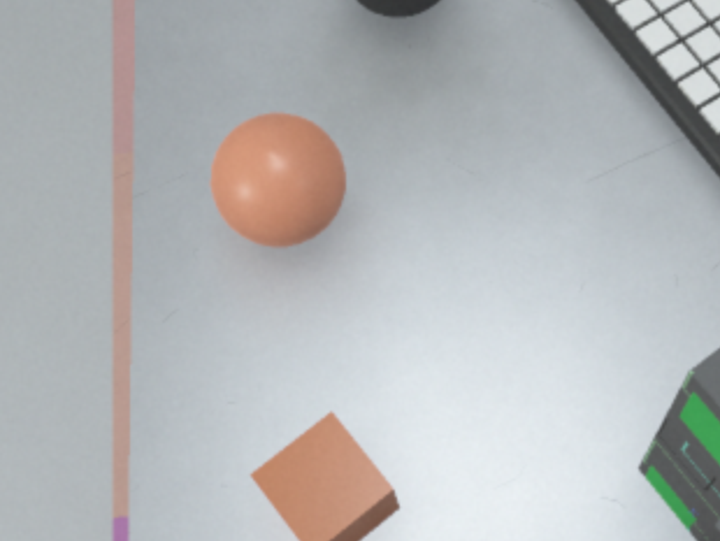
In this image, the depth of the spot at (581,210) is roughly 632 mm.
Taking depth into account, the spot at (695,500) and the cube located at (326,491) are 160 mm apart.
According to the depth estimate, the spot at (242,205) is 590 mm from the camera.
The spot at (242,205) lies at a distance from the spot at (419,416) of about 133 mm.
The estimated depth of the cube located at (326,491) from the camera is 545 mm.
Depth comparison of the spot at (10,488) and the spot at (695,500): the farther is the spot at (10,488).
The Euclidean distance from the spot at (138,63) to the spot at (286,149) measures 146 mm.
